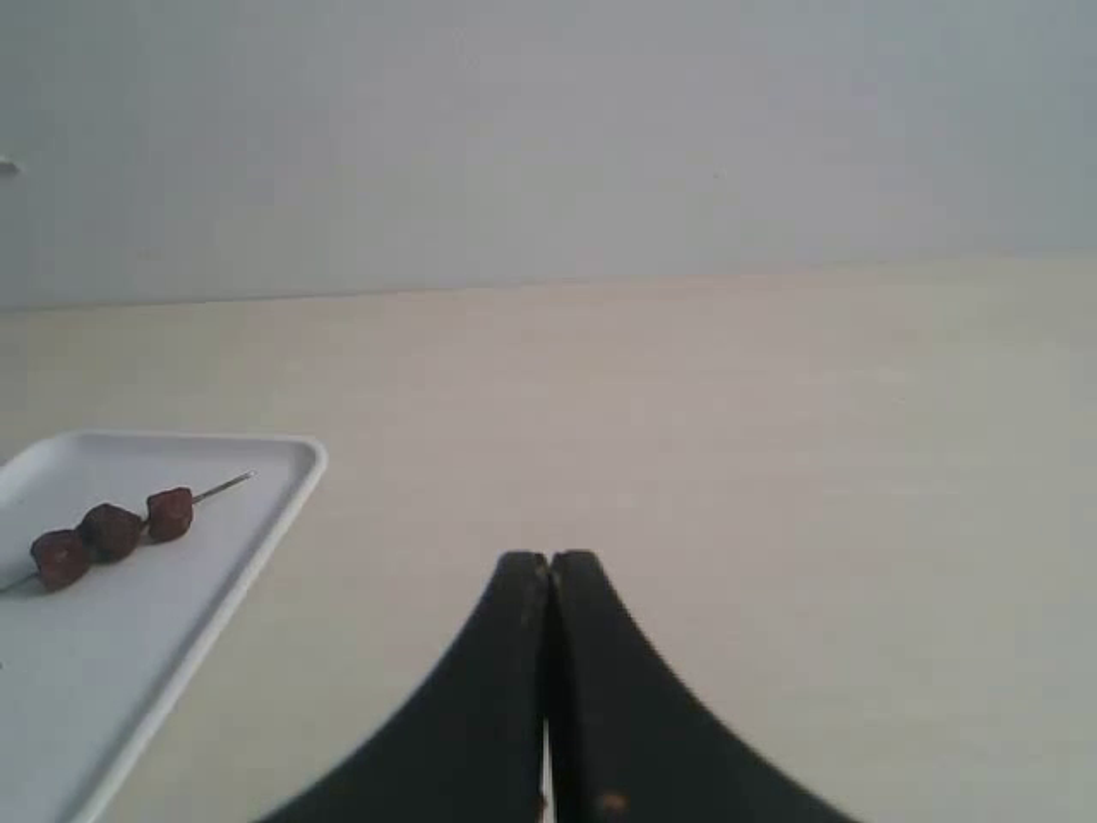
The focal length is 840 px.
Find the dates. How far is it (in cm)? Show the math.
Pixel: (112, 534)
Opposite edges: (100, 504), (126, 556)
Apparent size = √((126 - 100)² + (556 - 504)²) = 58 px
Physical size ≈ 2.9 cm
Depth = focal length · physical size / apparent size = 840 · 2.9 / 58 = 42.0 cm
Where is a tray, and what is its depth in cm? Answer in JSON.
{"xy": [259, 513], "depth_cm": 45.2}
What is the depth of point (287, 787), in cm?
31.3
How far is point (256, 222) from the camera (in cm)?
66.6
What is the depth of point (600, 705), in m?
0.08
